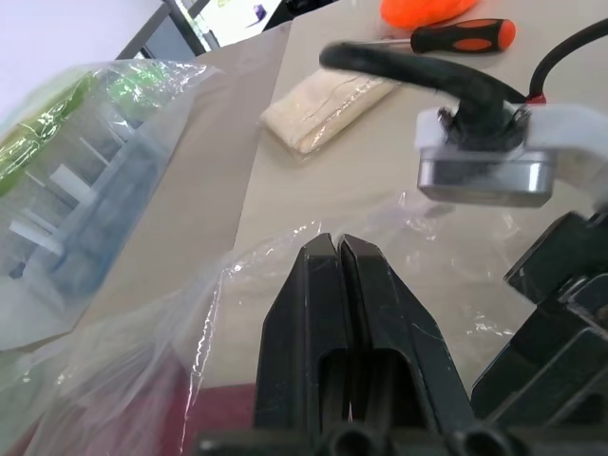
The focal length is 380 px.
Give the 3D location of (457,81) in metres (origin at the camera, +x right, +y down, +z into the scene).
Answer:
(0.031, -0.030, 0.074)

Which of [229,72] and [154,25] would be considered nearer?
[229,72]

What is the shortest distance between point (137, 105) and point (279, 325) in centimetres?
38.0

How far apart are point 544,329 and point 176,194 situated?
0.995 feet

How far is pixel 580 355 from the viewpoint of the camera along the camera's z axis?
0.287 ft

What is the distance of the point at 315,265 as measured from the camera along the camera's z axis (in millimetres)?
75

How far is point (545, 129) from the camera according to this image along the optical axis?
0.088 m

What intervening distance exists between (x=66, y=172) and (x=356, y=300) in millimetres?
334

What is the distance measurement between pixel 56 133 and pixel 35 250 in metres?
0.106

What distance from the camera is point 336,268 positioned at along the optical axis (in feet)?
0.245

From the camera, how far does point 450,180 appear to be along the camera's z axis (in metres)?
0.101

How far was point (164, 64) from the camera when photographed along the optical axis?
1.326 feet

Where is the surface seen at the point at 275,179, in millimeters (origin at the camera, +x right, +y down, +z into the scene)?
(-21, -41, 297)

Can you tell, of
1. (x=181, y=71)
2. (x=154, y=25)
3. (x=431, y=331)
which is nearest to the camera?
(x=431, y=331)

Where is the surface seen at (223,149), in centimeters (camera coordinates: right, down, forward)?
(-7.4, -7.6, 35.1)

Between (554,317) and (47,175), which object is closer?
(554,317)

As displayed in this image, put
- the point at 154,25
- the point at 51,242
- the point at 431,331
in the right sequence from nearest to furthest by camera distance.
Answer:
the point at 431,331, the point at 51,242, the point at 154,25

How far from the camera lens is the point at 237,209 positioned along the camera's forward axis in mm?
289

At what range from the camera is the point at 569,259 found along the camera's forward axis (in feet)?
0.311

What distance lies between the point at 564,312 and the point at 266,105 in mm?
325

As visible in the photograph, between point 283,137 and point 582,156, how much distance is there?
25.2 cm

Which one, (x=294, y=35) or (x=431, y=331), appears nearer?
(x=431, y=331)

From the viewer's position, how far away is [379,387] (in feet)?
0.203
